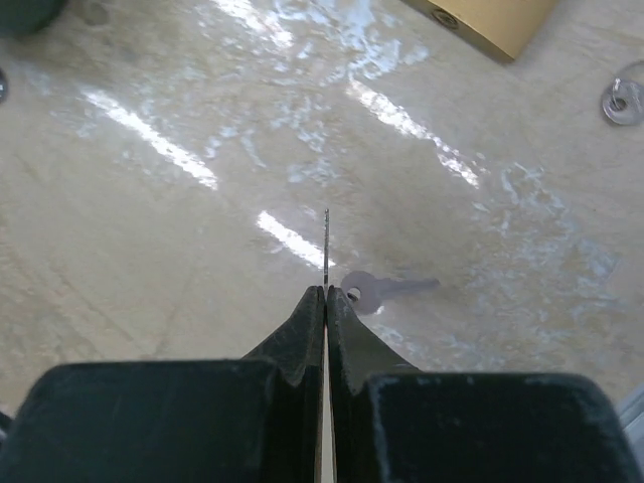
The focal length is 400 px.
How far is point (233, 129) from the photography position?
211mm

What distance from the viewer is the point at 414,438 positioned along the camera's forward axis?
30 millimetres

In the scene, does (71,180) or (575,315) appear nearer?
(575,315)

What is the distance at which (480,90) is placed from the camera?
18.6 cm

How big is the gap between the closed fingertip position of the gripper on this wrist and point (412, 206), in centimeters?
7.9

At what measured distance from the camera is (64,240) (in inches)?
9.65

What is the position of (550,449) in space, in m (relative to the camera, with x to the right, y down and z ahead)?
(0.017, 0.015, 0.029)

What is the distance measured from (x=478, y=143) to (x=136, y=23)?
0.621ft

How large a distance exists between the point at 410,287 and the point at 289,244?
2.74 inches

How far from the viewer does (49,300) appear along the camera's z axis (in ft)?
0.842

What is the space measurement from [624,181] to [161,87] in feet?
0.782

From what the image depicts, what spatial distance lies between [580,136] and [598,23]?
0.157 feet

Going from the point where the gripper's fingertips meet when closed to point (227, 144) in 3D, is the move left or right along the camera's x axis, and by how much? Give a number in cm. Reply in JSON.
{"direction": "left", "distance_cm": 5.4}

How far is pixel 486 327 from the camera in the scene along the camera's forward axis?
0.209 m

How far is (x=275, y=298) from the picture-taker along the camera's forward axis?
0.227 metres

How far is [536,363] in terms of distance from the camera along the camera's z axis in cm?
20.8

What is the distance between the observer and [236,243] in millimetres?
225

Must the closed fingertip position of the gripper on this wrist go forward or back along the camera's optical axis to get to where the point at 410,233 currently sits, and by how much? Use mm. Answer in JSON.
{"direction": "forward", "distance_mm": 57}

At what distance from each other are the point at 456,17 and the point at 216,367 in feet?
0.608

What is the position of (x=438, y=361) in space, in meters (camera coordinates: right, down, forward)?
(0.060, 0.063, 0.218)

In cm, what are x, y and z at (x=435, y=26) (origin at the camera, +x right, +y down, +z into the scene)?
(4.9, -10.4, 18.4)

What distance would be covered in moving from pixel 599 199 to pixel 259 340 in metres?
0.194

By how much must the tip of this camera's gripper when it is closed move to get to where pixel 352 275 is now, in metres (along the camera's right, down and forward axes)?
(0.014, -0.003, 0.067)

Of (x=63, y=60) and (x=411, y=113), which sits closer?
(x=411, y=113)

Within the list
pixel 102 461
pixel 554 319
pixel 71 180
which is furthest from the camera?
pixel 71 180

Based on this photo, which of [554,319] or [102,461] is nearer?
[102,461]

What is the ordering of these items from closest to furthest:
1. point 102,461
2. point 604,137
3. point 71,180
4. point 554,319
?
point 102,461, point 604,137, point 554,319, point 71,180
